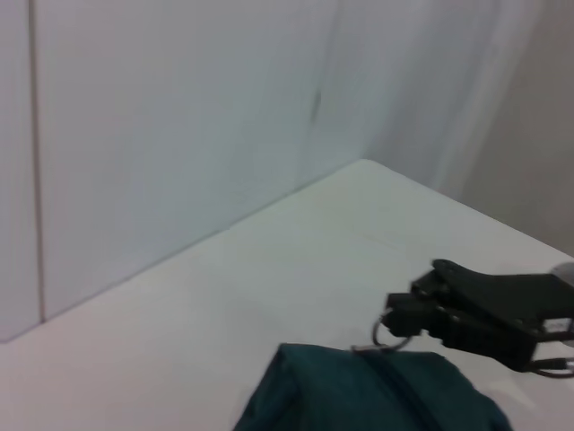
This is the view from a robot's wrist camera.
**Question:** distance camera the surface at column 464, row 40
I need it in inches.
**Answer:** From the viewpoint of this photo, the surface at column 464, row 40 is 39 inches away.

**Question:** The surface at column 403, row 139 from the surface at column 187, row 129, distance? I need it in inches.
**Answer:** The direct distance between the surface at column 403, row 139 and the surface at column 187, row 129 works out to 24 inches.

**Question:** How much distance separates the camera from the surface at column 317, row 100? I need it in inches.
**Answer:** Measured from the camera, the surface at column 317, row 100 is 26 inches away.

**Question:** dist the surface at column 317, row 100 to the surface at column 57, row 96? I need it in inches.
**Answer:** The surface at column 317, row 100 and the surface at column 57, row 96 sit about 14 inches from each other.

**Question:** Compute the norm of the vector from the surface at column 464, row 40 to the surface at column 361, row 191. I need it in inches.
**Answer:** Taking depth into account, the surface at column 464, row 40 and the surface at column 361, row 191 are 15 inches apart.

